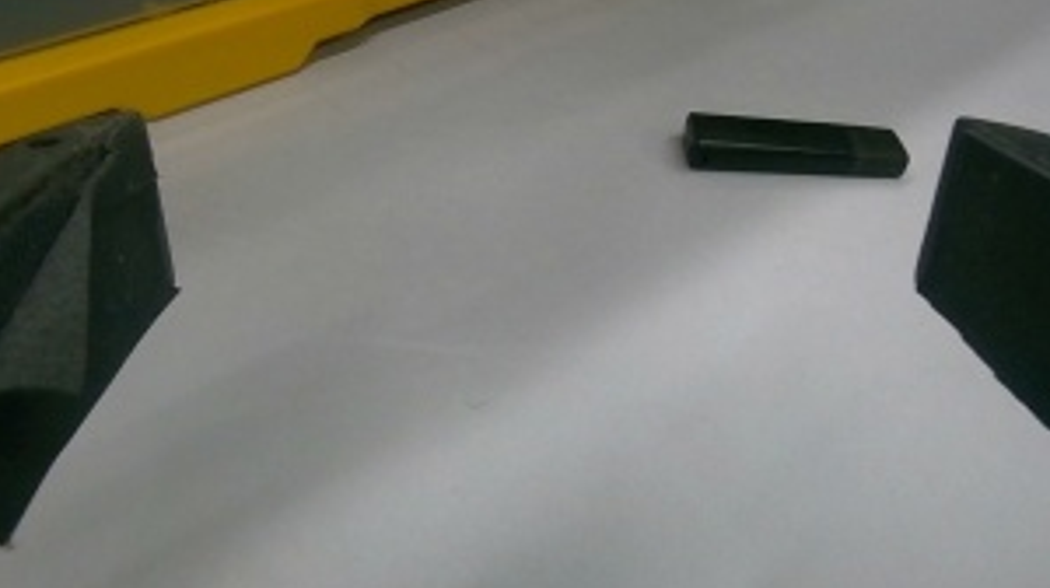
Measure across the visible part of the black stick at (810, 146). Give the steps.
Actual span ≈ 6.4 cm
Opposite edges: (683, 140), (903, 151)
Span in the image = √((903 − 683)² + (151 − 140)²) = 220 px
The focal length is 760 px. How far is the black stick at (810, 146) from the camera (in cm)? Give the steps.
Distance = focal length × actual span ÷ span in the image = 760 × 6.4 ÷ 220 = 22.1 cm
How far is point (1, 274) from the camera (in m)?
0.064
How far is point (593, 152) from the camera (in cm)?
22.5
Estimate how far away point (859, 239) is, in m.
0.199
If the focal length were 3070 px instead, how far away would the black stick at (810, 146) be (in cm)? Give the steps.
Distance = focal length × actual span ÷ span in the image = 3070 × 6.4 ÷ 220 = 89.3 cm
